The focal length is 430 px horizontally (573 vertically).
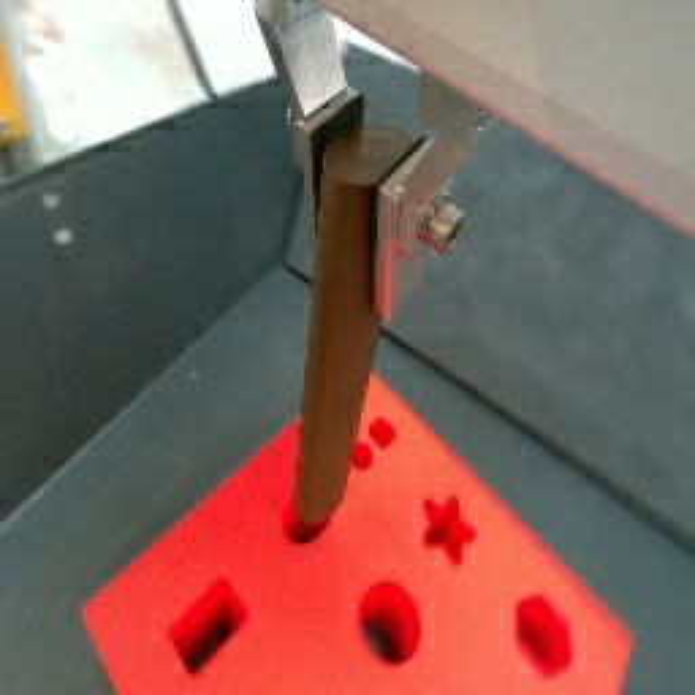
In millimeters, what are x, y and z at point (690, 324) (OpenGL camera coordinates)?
(308, 15, -369)

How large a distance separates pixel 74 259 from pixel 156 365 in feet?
0.328

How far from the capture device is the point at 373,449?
30.7 cm

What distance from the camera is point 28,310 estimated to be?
273mm

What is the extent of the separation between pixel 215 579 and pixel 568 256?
0.369 m

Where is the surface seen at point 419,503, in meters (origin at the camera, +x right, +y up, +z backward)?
(0.054, -0.080, -0.289)

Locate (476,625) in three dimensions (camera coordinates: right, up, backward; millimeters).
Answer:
(81, -123, -248)

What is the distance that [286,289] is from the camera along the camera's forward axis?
1.556 feet

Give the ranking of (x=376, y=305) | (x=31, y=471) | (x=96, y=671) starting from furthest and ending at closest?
1. (x=31, y=471)
2. (x=96, y=671)
3. (x=376, y=305)

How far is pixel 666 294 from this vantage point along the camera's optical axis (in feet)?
1.231

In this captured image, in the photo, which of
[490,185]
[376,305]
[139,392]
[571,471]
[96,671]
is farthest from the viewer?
[490,185]

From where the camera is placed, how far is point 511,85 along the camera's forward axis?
70 millimetres

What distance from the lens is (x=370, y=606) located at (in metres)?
0.259

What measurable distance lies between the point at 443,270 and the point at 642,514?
24.5 cm

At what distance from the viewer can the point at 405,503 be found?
11.29 inches

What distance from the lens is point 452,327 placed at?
0.431m

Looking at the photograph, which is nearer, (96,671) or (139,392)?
(96,671)

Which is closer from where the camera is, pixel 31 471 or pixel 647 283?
pixel 31 471

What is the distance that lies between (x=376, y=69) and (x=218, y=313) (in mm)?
265

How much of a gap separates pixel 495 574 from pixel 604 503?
17.6cm

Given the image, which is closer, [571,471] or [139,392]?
[139,392]

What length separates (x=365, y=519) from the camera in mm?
276

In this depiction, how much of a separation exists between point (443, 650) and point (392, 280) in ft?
0.604
